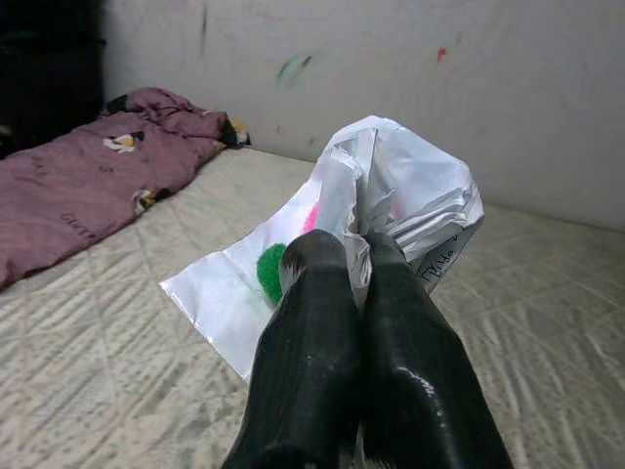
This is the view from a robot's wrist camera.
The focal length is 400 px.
The z-distance from the camera to the wrapper at [392, 205] is 11.6 cm.
The estimated depth of the point at [396, 131] from the camera is 12.1 cm.
In this image, the depth of the point at [172, 222] is roughly 84.5 cm.
